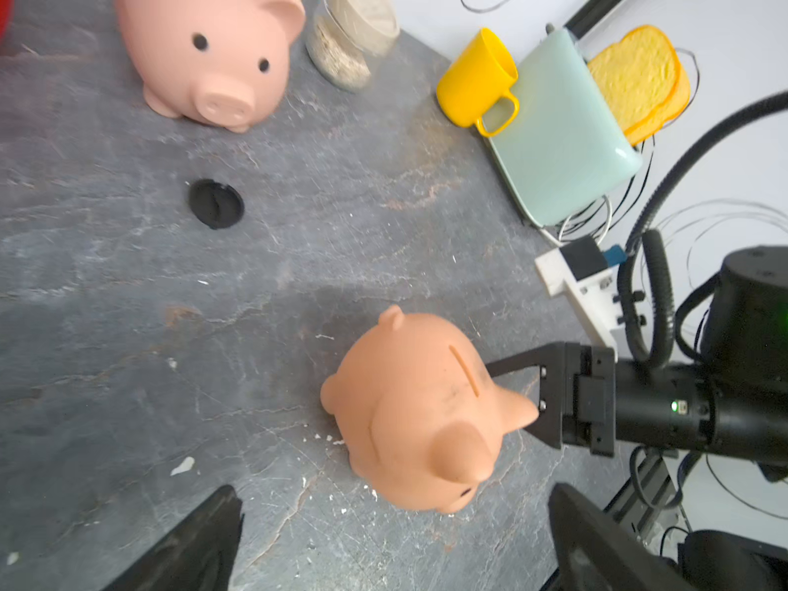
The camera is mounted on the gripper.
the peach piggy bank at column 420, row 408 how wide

91 millimetres

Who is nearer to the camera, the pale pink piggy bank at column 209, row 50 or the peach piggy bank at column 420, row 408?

the peach piggy bank

